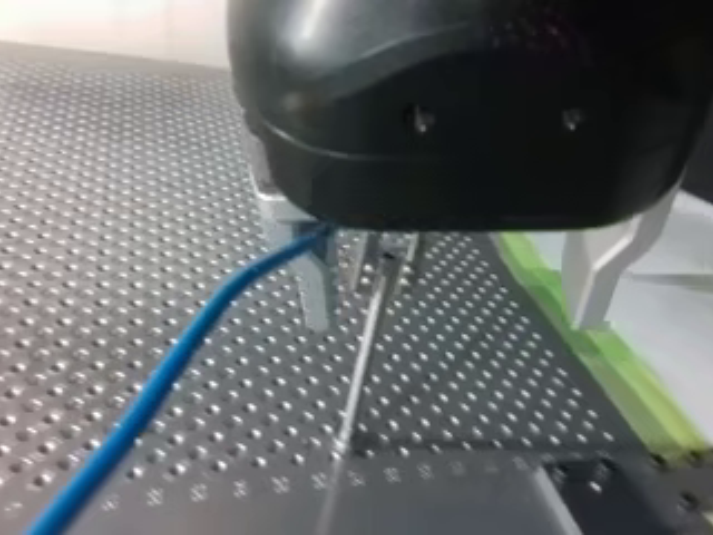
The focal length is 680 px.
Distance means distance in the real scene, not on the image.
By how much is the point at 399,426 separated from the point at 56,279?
24.4cm

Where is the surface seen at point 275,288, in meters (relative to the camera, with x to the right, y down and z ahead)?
(-0.058, 0.015, 0.492)

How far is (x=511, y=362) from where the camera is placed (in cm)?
46.6

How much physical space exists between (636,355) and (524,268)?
12.5 centimetres

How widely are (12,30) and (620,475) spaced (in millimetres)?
854

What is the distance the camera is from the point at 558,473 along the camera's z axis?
0.37m

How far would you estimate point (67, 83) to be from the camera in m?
0.74

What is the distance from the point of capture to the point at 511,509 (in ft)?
1.17

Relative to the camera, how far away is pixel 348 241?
0.57 meters

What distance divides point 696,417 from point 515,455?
153 mm

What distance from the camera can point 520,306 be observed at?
53.2 cm

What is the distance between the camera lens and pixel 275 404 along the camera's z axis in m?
0.39

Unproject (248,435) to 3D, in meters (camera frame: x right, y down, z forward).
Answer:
(-0.059, 0.092, 0.371)

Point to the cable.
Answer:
[163,377]

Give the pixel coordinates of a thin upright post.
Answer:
(359, 357)

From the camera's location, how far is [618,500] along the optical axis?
1.209ft

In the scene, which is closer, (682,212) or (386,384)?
(386,384)

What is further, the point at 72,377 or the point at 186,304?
the point at 186,304

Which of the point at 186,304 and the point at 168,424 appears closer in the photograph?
the point at 168,424
